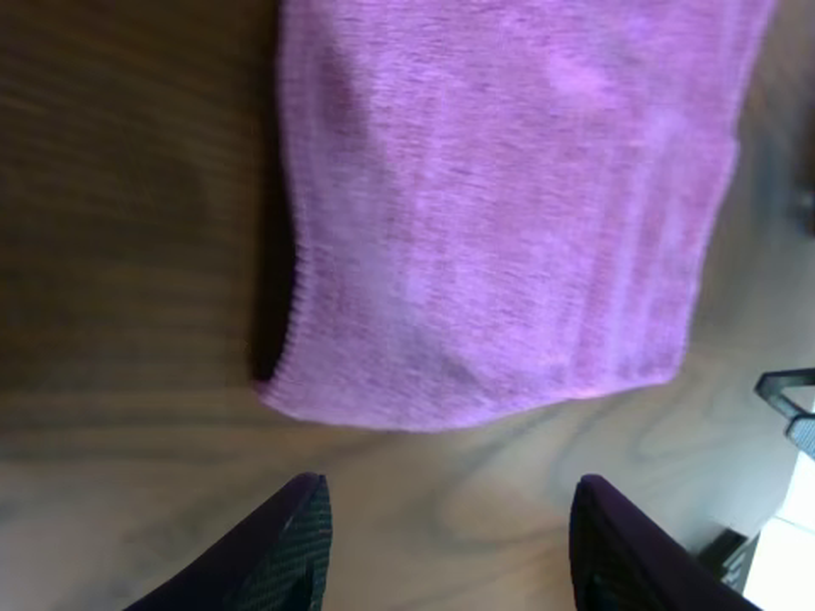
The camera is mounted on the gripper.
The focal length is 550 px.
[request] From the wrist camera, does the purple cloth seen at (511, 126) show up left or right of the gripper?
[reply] right
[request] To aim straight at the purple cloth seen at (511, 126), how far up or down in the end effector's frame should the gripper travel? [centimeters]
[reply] 4.4 up
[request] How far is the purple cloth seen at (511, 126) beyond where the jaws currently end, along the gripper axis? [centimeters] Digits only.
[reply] 13.2
